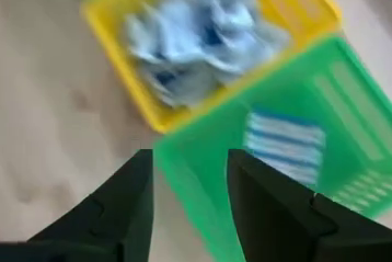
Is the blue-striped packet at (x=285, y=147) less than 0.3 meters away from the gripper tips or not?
Yes.
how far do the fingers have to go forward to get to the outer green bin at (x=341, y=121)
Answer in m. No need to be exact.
0.16 meters.
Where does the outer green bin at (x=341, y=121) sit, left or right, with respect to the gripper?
Right.
